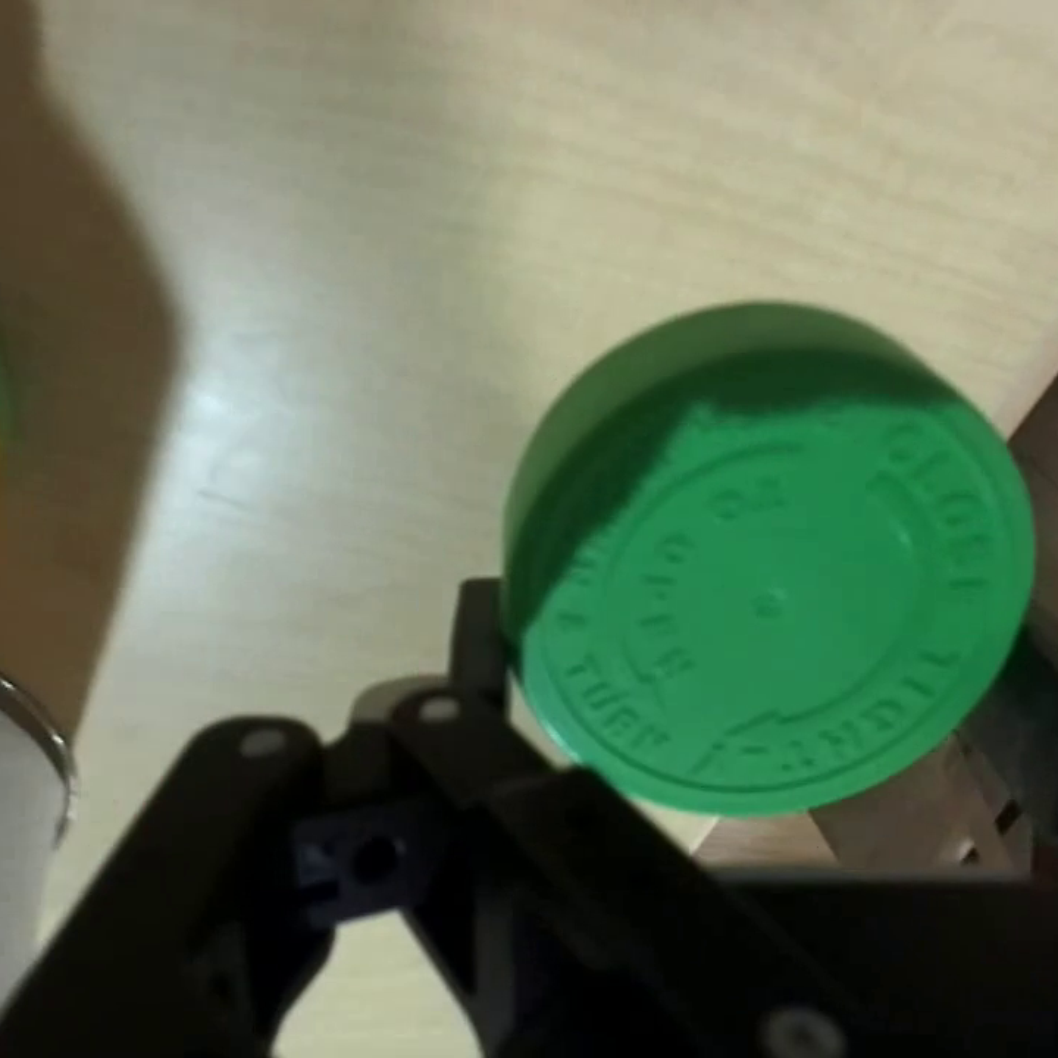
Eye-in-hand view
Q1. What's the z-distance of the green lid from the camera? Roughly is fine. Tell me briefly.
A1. About 141 mm.

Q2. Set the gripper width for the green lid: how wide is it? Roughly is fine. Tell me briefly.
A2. Somewhere near 68 mm.

